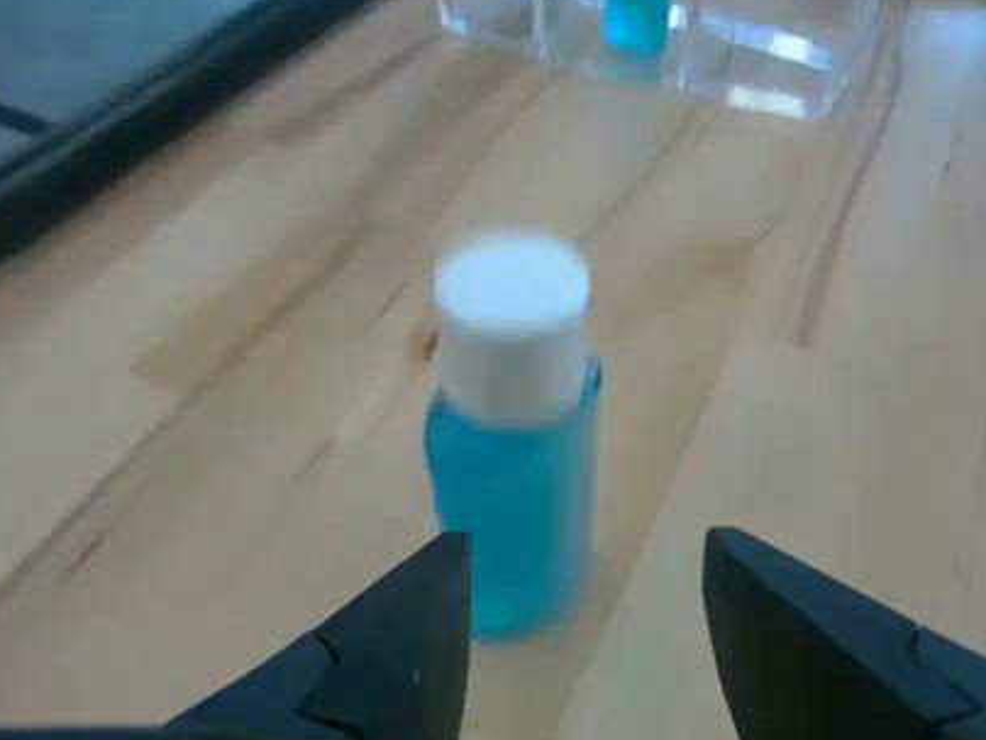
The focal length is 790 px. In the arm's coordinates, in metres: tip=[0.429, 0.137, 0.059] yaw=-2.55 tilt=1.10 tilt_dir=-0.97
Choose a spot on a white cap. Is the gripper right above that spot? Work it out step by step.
White cap: at (511, 291)
Spot straight below the gripper: (582, 737)
Offset right in the image ≈ -0.012 m
Offset up in the image ≈ 0.029 m
Image right, in the arm's axes = (cos(yaw), sin(yaw)) = (cos(-2.55), sin(-2.55)) = (-0.830, -0.558)
Image up, in the arm's axes = (-sin(yaw), cos(yaw)) = (0.558, -0.830)
Move = offset right * image right + offset up * image up = -0.012 * (-0.830, -0.558) + 0.029 * (0.558, -0.830) = (0.026, -0.017) m
New position = tip + move = (0.429, 0.137) + (0.026, -0.017) = (0.455, 0.120) m
Distance to move = sqrt(0.026^2 + (-0.017)^2) = 0.031 m
Lined up (within 0.02 m)? 0.031 >= 0.02, so no
